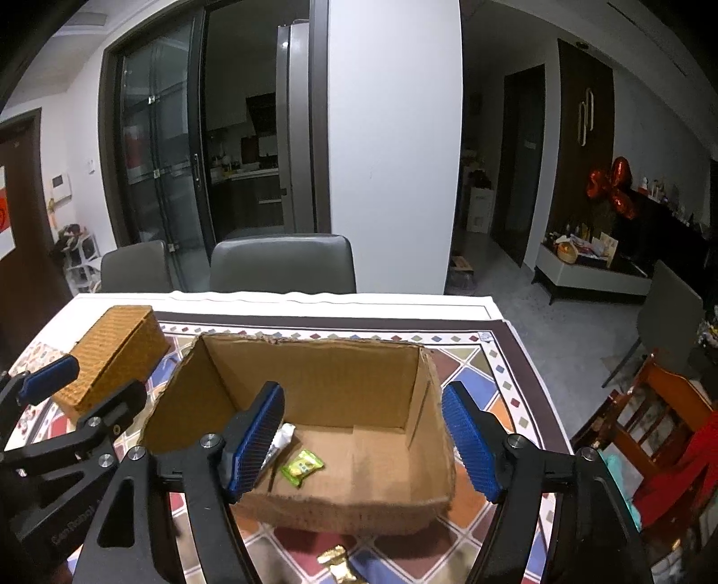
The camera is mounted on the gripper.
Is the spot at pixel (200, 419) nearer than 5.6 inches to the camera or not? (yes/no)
no
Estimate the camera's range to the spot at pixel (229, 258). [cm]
I'd estimate 63.2 centimetres.
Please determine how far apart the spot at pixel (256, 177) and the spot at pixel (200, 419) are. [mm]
Just about 3368 millimetres.
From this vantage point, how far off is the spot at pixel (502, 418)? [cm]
33.4 centimetres or so.
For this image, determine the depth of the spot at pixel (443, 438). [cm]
Close to 17.0 centimetres.
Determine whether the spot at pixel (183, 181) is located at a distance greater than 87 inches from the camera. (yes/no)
no
